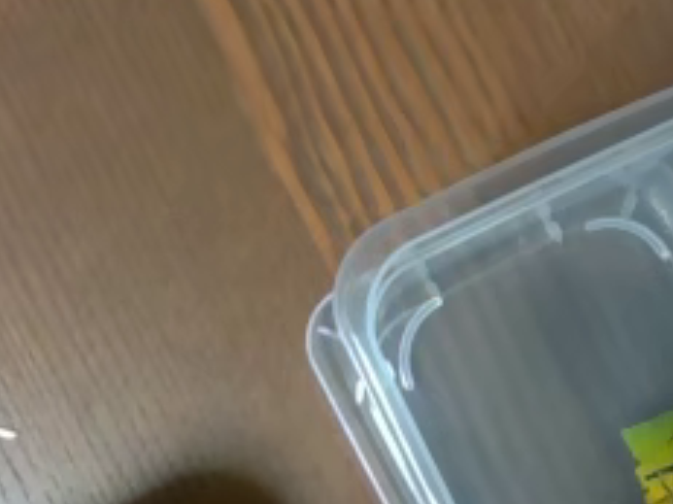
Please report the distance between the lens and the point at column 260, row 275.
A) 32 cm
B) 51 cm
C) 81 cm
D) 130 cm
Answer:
A) 32 cm
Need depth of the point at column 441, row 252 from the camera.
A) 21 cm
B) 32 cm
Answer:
B) 32 cm
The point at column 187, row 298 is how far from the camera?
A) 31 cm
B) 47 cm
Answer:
A) 31 cm
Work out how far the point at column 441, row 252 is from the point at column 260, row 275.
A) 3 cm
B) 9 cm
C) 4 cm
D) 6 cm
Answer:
D) 6 cm
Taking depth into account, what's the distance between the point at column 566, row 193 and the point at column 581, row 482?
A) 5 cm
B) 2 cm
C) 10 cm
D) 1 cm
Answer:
C) 10 cm
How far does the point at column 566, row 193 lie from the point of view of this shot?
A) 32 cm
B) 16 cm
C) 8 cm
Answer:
A) 32 cm
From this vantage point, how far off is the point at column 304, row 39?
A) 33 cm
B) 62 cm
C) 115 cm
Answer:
A) 33 cm
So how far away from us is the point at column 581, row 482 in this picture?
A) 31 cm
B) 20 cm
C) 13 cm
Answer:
A) 31 cm
